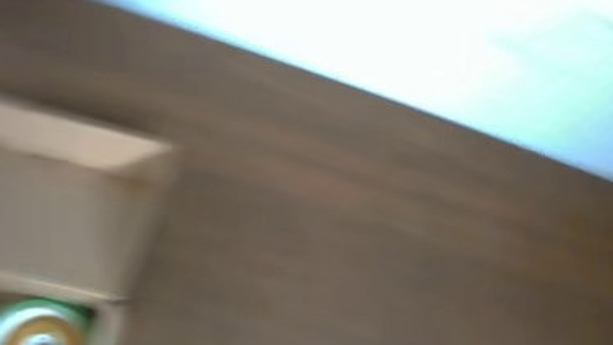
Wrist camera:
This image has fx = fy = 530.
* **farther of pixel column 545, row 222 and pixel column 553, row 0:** pixel column 545, row 222
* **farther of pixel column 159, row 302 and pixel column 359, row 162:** pixel column 359, row 162
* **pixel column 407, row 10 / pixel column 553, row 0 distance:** 12 cm
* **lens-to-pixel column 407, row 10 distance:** 48 cm
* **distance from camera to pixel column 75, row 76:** 51 cm
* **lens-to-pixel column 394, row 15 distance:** 49 cm
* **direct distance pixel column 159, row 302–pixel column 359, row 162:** 25 cm
